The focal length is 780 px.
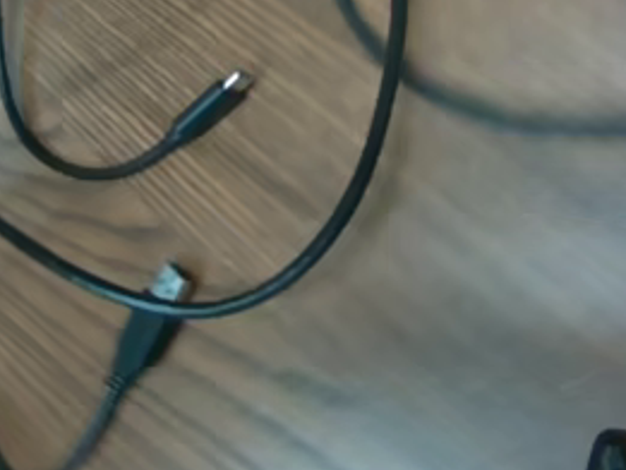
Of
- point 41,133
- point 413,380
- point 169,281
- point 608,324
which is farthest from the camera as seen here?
point 41,133

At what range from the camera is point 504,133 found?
21.3cm

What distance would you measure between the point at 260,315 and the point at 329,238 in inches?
1.34

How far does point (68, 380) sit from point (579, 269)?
6.97 inches

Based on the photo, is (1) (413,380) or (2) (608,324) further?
(1) (413,380)

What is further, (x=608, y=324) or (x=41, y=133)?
(x=41, y=133)

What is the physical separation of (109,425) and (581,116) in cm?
18.1

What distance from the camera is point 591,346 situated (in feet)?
0.677

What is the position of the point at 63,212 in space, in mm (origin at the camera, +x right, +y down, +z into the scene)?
(-92, -8, 278)

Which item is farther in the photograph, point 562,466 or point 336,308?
point 336,308

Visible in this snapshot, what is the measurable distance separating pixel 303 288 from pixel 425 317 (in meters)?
0.038

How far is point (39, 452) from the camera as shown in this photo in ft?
0.937

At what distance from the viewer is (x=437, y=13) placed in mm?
219

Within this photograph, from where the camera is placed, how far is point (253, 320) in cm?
24.6

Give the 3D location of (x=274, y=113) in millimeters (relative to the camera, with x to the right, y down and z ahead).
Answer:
(-12, -38, 241)

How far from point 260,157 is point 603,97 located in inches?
3.85

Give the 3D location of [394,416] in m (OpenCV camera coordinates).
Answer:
(0.022, 0.051, 0.228)

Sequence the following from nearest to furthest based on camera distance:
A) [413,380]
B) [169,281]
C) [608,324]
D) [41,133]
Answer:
[608,324] → [413,380] → [169,281] → [41,133]

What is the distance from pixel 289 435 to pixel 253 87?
0.108 meters

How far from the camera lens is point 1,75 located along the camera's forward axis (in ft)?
0.945

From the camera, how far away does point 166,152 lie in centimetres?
25.7

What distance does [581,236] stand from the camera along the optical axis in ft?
0.677

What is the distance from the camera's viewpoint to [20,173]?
0.287 metres
